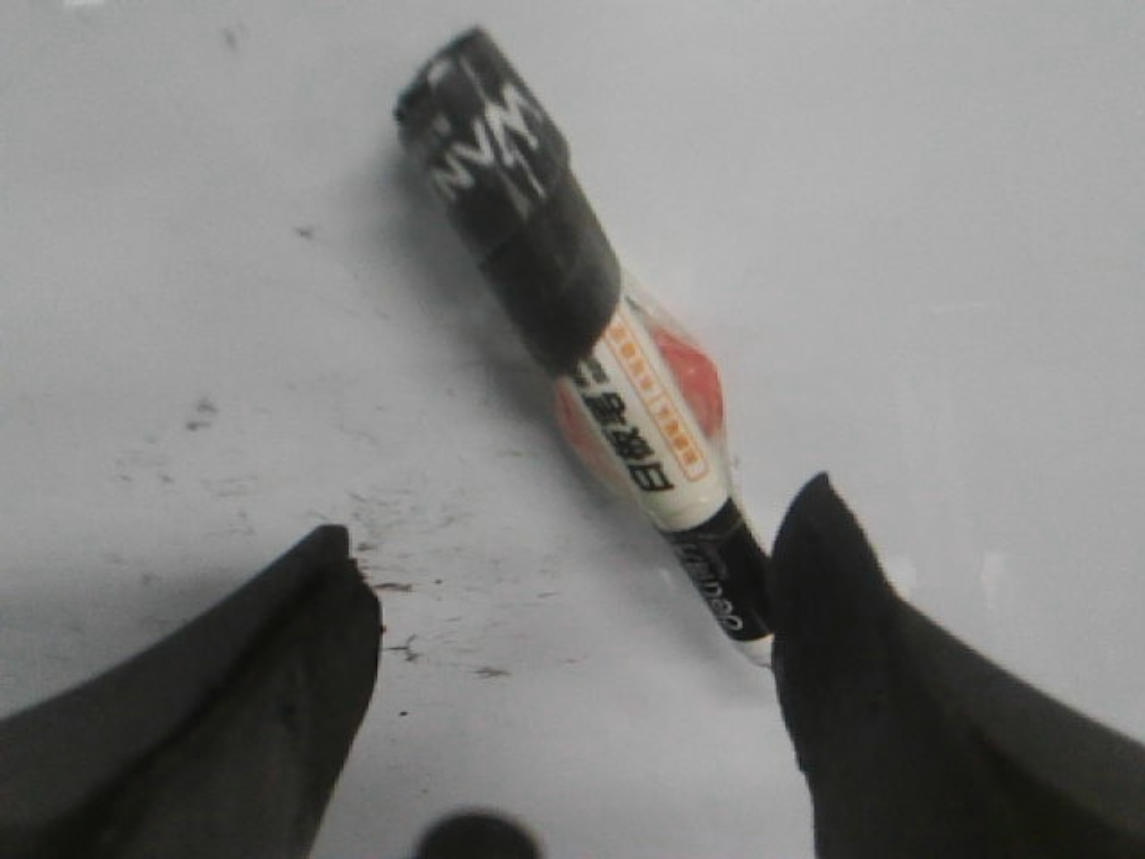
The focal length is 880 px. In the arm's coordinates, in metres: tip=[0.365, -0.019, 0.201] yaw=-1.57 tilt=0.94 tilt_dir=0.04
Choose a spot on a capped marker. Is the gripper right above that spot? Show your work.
Capped marker: at (584, 342)
Where the gripper would land: (576, 792)
Gap right in the picture: about 0.002 m
Gap up in the picture: about 0.044 m
Picture right, in the arm's axes = (cos(yaw), sin(yaw)) = (cos(-1.57), sin(-1.57)) = (0.001, -1.000)
Picture up, in the arm's axes = (-sin(yaw), cos(yaw)) = (1.000, 0.001)
Move = gap right * picture right + gap up * picture up = 0.002 * (0.001, -1.000) + 0.044 * (1.000, 0.001) = (0.044, -0.002) m
Goal = tip + move = (0.365, -0.019) + (0.044, -0.002) = (0.409, -0.021) m
Distance to move = sqrt(0.044^2 + (-0.002)^2) = 0.044 m
Lined up (within 0.02 m)? 0.044 >= 0.02, so no
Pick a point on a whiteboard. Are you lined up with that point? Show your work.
Whiteboard: at (931, 213)
Where the gripper would land: (576, 792)
Gap right in the picture: about 0.062 m
Gap up in the picture: about 0.076 m
Picture right, in the arm's axes = (cos(yaw), sin(yaw)) = (cos(-1.57), sin(-1.57)) = (0.001, -1.000)
Picture up, in the arm's axes = (-sin(yaw), cos(yaw)) = (1.000, 0.001)
Move = gap right * picture right + gap up * picture up = 0.062 * (0.001, -1.000) + 0.076 * (1.000, 0.001) = (0.076, -0.062) m
Goal = tip + move = (0.365, -0.019) + (0.076, -0.062) = (0.441, -0.081) m
Distance to move = sqrt(0.076^2 + (-0.062)^2) = 0.098 m
Lined up (within 0.02 m)? 0.098 >= 0.02, so no
